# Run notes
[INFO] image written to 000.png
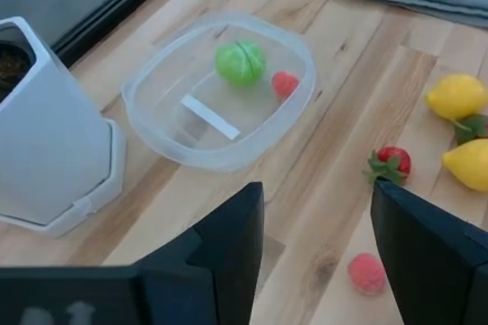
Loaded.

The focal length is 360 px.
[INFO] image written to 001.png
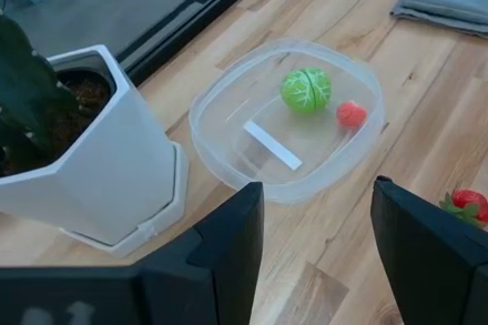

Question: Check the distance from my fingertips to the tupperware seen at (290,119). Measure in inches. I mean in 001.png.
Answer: 11.2 in

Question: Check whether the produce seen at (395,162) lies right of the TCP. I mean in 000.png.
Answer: Yes

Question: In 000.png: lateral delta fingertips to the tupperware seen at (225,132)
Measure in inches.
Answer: Left: 2.7 in

